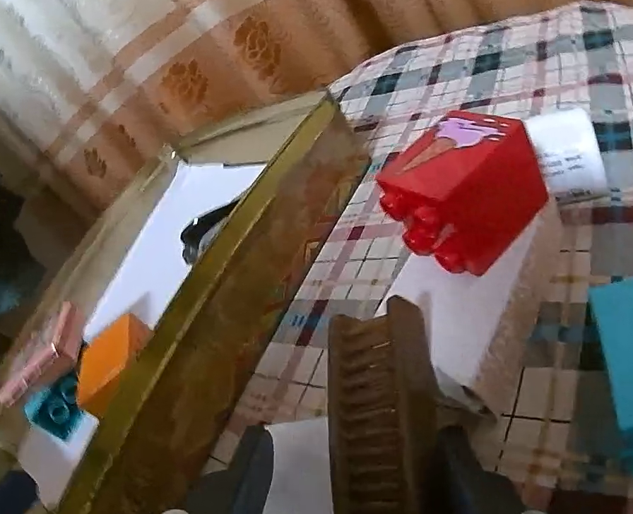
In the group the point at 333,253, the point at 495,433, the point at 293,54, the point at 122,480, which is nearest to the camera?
the point at 495,433

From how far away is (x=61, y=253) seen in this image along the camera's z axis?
48.88 inches

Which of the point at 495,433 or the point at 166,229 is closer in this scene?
the point at 495,433

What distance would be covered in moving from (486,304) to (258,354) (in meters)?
0.114

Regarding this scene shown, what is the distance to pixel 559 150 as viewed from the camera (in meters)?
0.133

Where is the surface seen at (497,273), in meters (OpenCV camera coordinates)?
(0.053, 0.004, 0.120)

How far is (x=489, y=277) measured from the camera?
121 mm

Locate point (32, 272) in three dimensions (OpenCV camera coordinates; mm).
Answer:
(-666, 10, 862)

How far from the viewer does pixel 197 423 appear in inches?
6.63

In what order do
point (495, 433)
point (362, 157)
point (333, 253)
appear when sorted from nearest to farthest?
point (495, 433)
point (333, 253)
point (362, 157)

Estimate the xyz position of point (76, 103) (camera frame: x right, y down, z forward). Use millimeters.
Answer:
(-507, -343, 783)

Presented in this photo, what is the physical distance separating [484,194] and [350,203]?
0.134m

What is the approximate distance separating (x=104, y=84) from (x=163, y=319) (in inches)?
27.12

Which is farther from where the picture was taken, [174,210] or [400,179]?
[174,210]

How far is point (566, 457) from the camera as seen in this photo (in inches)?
3.70

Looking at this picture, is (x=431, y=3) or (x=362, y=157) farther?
(x=431, y=3)

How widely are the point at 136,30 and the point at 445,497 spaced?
695 millimetres

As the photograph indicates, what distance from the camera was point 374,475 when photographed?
93mm

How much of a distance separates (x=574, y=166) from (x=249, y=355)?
155mm

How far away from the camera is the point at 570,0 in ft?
0.935

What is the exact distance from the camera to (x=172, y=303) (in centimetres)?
16.2

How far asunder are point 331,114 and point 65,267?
23.0 centimetres

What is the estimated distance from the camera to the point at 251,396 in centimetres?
18.3
